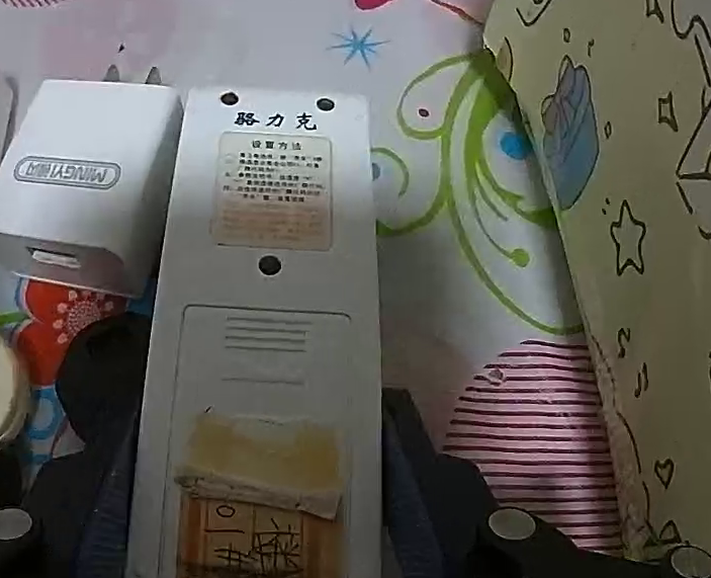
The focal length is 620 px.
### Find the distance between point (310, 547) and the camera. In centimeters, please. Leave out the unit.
9.8

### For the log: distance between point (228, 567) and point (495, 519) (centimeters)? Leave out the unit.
4.4

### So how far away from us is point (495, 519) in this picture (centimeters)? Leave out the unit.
8.2

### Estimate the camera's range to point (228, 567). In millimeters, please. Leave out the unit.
95

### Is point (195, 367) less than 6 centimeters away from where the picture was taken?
Nope.

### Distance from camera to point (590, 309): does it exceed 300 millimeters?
Nope.

